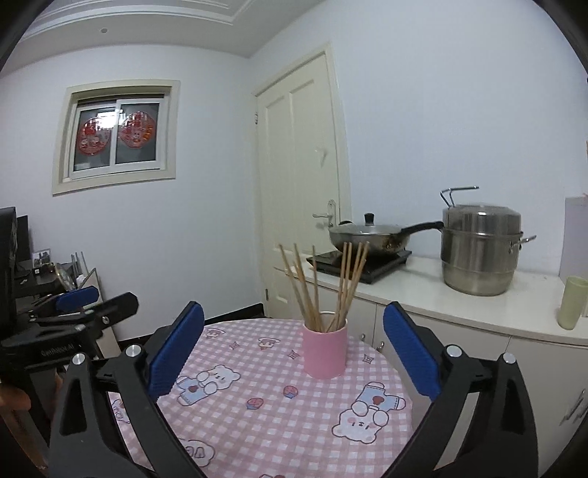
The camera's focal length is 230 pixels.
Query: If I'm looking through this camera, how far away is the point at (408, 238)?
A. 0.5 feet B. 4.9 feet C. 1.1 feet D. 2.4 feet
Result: D
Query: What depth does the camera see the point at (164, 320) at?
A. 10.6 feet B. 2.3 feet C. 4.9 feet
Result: C
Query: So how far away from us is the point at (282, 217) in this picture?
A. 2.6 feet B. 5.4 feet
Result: B
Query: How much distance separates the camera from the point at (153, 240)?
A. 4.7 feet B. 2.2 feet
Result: A
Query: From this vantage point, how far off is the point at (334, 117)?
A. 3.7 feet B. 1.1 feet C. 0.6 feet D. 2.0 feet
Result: A
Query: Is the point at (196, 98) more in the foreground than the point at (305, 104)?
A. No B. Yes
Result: A
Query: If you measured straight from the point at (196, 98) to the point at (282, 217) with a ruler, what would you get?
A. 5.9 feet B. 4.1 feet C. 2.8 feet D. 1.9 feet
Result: B
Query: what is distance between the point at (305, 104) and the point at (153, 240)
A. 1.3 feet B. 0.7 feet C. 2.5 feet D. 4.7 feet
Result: D
